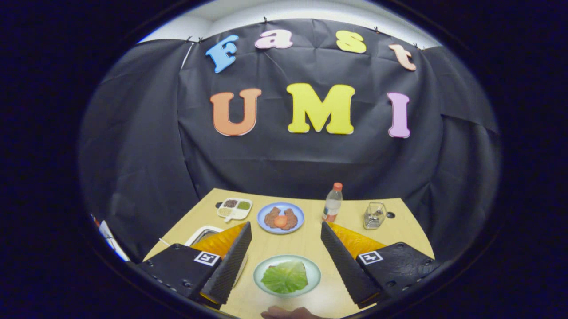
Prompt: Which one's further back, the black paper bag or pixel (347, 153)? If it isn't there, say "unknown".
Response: unknown

Prompt: I'd like the distance from the camera to pixel (250, 65). Report lengths in cm.
Response: 62.4 centimeters

Prompt: Would you say pixel (278, 178) sits under 120 centimeters away from the camera?
Response: Yes

Prompt: Is there a white divided dish in view?
Response: Yes

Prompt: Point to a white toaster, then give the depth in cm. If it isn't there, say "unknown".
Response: unknown

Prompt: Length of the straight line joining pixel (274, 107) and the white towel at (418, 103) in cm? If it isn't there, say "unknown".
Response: unknown

Prompt: Locate the orange cap and estimate the distance from the camera (cm). If it isn't there, say "unknown".
Response: (338, 186), 46.7 centimeters

Prompt: hey which is further back, the white-rimmed tray at (201, 234) or pixel (360, 176)
If it isn't there, say "unknown".
Response: Pixel (360, 176)

Prompt: Give me the range from the camera to the blue plate. Report lengths in cm. If it isn't there, say "unknown".
Response: 62.7 centimeters

